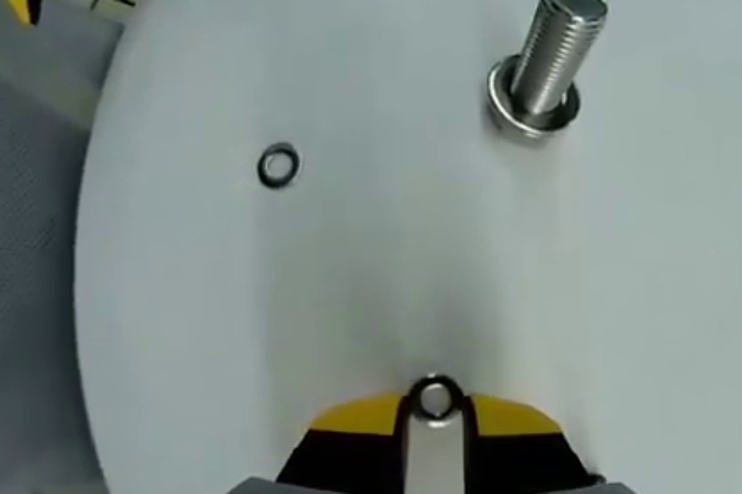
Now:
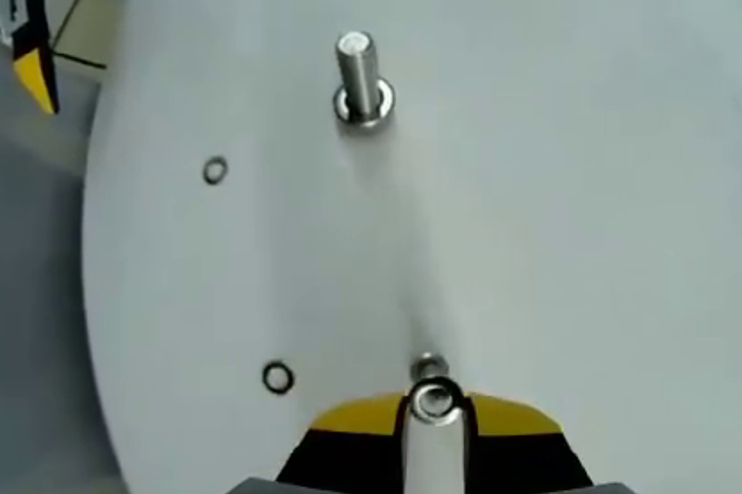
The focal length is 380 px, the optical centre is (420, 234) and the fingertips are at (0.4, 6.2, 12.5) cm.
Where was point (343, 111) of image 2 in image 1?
[501, 104]
